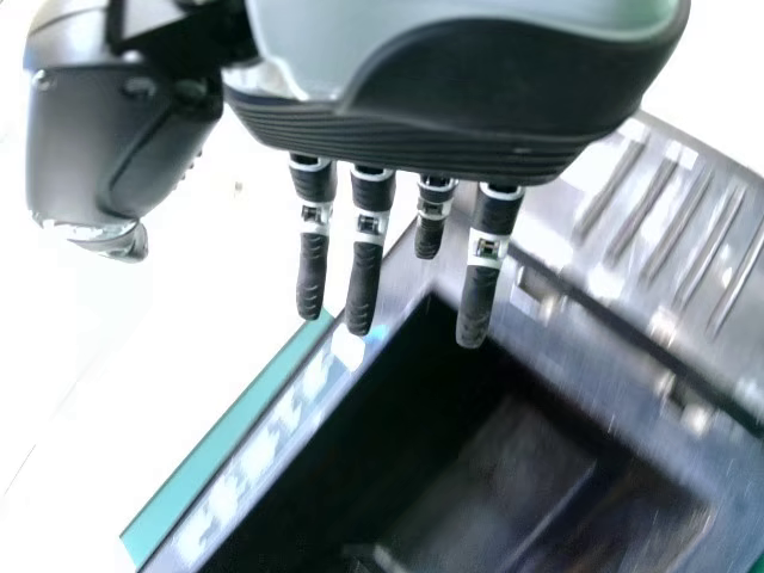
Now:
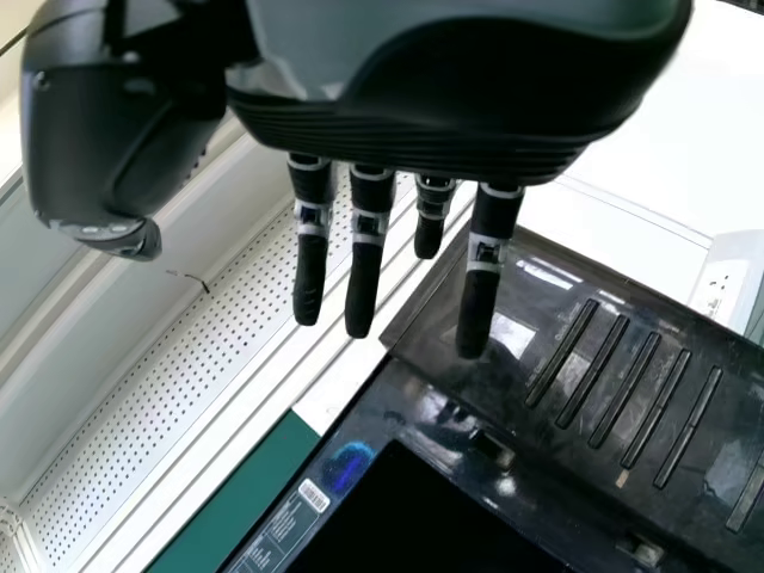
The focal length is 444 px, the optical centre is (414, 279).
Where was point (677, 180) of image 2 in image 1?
[717, 76]
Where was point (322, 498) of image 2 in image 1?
[359, 345]
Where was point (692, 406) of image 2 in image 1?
[749, 244]
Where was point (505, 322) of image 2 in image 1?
hidden
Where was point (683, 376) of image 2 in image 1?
[738, 214]
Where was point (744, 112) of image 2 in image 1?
out of view
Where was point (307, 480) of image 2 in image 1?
[343, 328]
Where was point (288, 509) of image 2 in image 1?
[322, 359]
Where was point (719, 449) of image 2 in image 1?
out of view
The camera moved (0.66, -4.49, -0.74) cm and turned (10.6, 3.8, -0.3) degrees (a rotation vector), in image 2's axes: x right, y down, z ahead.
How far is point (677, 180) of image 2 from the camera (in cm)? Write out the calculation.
Match in image 1: (717, 76)
Lens distortion: too large to triangulate
Estimated depth: about 67.0 cm
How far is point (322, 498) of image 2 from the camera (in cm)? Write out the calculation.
Match in image 1: (359, 345)
Lens distortion: too large to triangulate
Estimated depth: about 23.0 cm
